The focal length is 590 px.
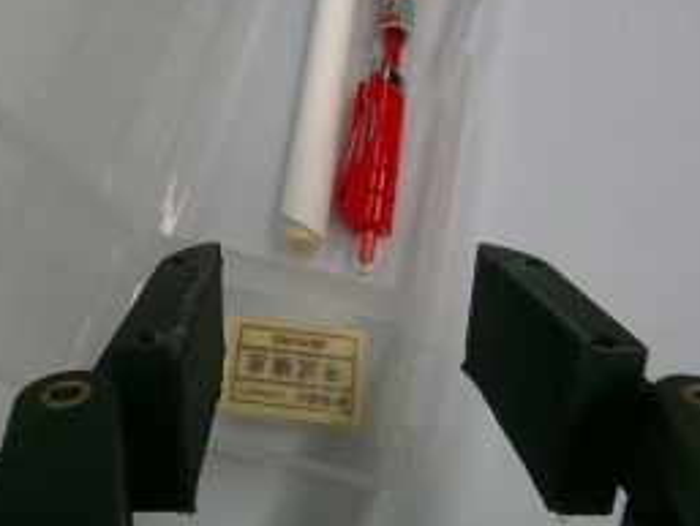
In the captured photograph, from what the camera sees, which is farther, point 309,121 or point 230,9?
point 230,9

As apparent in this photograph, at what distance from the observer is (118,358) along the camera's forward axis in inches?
2.68

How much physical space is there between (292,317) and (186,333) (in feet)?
0.266

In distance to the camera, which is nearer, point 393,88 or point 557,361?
point 557,361

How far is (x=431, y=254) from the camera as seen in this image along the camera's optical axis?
0.543ft

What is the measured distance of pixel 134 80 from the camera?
0.178 meters

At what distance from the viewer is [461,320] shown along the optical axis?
0.160 metres

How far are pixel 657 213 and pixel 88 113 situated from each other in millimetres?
170

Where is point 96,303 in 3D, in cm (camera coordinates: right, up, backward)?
(-6.3, -1.0, -14.1)

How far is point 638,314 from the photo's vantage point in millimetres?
165

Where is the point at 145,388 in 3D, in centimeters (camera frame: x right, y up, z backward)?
(-2.5, -1.5, -6.9)

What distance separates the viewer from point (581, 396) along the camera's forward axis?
7.5 centimetres

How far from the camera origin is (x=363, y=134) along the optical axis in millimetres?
168

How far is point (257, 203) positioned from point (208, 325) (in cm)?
8.5

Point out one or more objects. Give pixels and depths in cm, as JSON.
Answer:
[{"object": "white stick", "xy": [328, 74], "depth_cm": 17.3}, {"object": "red pen", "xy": [377, 140], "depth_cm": 16.6}, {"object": "small label", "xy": [292, 372], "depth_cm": 13.8}]

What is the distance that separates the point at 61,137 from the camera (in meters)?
0.168

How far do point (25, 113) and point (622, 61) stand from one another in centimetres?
19.0

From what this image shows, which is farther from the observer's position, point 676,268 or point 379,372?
point 676,268
